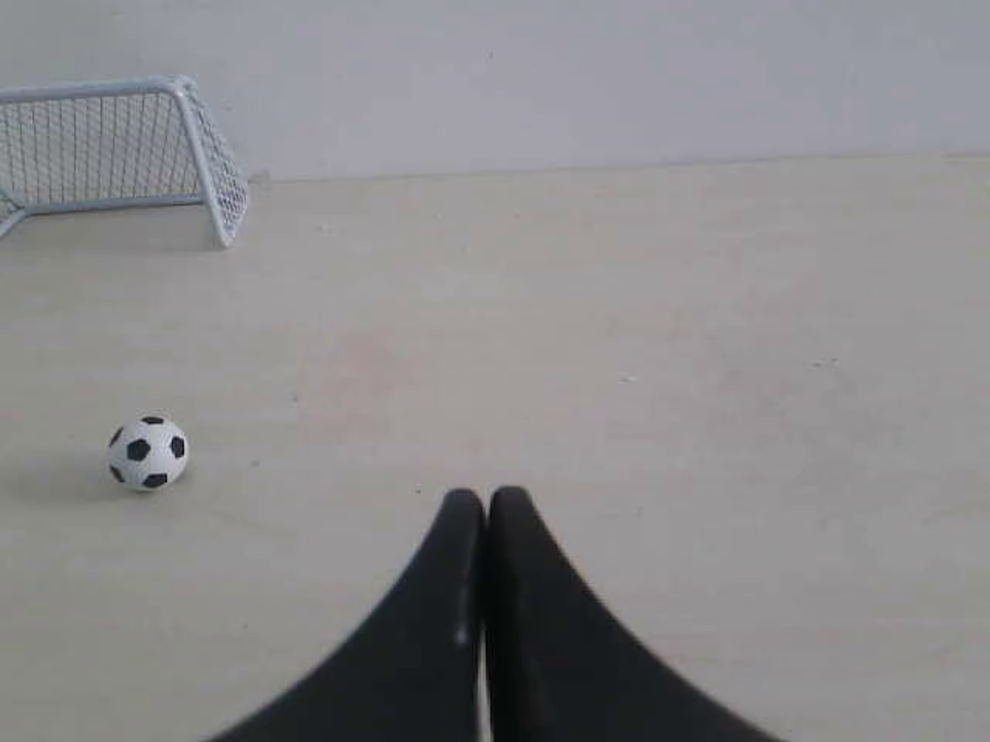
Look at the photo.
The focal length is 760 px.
Operator: The ball located at [147, 452] right of the gripper?
Robot: No
Operator: After a 100 millimeters push forward along its pointing axis, is the end effector still shy of the ball located at [147, 452]?
Robot: Yes
